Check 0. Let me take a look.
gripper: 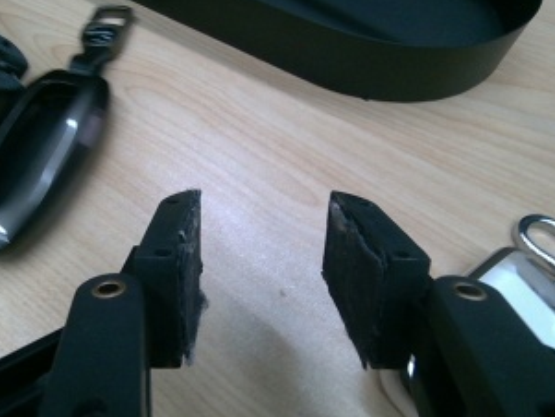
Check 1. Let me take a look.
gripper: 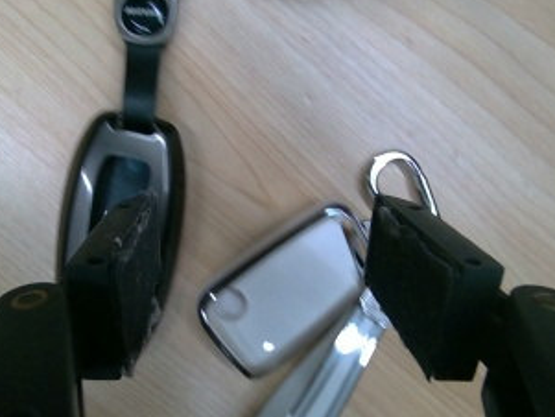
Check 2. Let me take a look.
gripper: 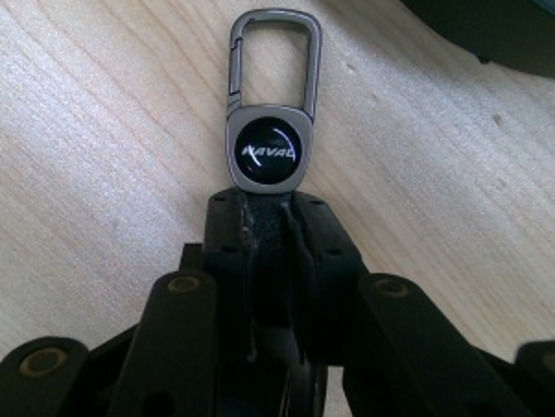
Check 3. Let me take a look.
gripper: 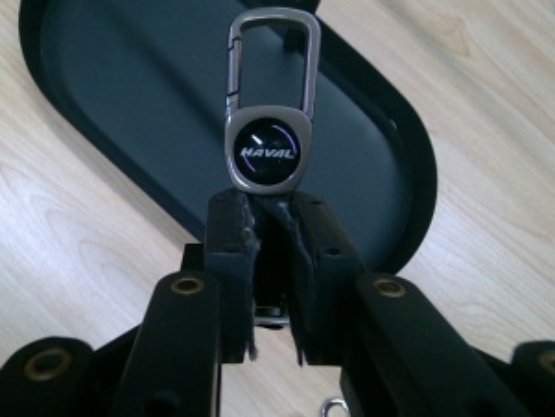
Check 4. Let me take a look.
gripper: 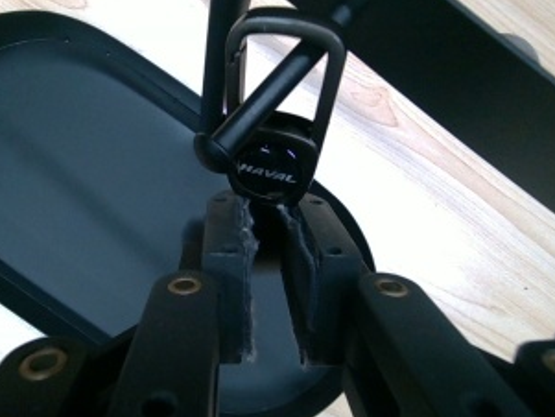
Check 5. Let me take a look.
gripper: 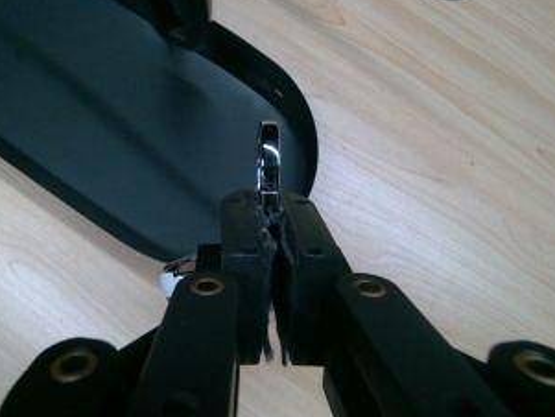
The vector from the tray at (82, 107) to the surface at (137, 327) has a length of 158 mm.
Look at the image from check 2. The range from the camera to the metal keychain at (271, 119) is 80 mm.
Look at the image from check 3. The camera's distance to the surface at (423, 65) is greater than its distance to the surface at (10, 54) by 50 mm.
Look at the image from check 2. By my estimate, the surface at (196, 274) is 73 mm from the camera.
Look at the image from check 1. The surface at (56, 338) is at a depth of 55 mm.
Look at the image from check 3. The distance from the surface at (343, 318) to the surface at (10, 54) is 288 mm.
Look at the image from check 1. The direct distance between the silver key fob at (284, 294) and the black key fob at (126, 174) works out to 70 mm.
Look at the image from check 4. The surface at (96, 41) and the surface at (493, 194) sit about 284 mm from each other.
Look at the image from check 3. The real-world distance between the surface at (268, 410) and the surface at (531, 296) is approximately 201 mm.
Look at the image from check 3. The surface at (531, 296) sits 303 mm from the camera.
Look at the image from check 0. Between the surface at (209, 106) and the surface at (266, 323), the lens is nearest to the surface at (266, 323).
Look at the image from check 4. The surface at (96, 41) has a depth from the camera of 239 mm.
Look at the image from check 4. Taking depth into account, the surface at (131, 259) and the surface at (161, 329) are 190 mm apart.
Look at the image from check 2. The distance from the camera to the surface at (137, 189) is 103 mm.
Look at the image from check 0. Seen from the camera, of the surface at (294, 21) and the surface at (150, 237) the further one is the surface at (294, 21).
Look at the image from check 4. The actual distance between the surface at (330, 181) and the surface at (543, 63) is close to 191 mm.
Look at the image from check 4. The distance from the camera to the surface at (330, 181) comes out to 272 mm.
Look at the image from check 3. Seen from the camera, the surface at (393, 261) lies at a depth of 271 mm.
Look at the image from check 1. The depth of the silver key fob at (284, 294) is 146 mm.
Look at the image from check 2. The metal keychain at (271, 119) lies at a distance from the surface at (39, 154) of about 64 mm.
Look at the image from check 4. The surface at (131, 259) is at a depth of 236 mm.
